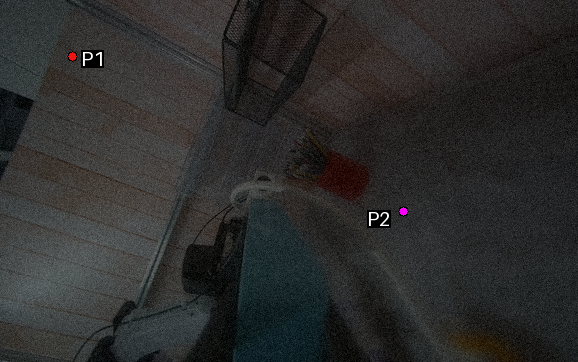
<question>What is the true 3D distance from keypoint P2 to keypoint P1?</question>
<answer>About 100.1 centimeters</answer>
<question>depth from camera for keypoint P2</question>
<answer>About 36.3 centimeters</answer>
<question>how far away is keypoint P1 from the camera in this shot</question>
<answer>About 63.2 centimeters</answer>
